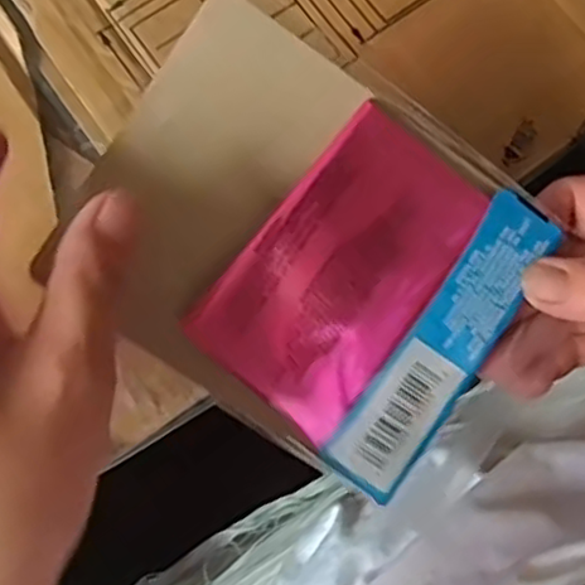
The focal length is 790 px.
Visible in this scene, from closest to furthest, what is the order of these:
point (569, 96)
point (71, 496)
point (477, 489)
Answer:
point (71, 496)
point (569, 96)
point (477, 489)

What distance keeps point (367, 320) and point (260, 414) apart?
48mm

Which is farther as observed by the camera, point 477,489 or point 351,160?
point 477,489

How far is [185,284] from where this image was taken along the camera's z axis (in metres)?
0.254

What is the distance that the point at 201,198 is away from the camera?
250 mm

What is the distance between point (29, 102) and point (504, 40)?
0.200 meters

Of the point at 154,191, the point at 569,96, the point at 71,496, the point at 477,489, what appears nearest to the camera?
the point at 71,496

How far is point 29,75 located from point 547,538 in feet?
1.026

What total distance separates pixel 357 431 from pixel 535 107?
152 millimetres

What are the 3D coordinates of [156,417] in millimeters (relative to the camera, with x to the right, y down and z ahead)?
(-50, 46, 296)

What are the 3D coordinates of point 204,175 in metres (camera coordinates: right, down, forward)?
(-0.028, -0.037, 0.250)

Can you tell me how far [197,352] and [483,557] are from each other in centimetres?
19.4

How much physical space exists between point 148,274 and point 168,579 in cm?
31.0

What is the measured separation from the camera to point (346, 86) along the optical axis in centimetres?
25.2

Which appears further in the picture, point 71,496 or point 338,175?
point 338,175

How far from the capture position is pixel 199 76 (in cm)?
24.5

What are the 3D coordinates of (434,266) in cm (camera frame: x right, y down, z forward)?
(4.8, -0.9, 26.8)

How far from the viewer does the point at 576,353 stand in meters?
0.308

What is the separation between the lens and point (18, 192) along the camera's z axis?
30.6cm

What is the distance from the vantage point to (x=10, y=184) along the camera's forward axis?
0.306 m

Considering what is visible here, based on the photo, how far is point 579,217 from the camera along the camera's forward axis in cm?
28.8

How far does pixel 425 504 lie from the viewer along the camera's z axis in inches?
15.53

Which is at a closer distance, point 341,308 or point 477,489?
point 341,308
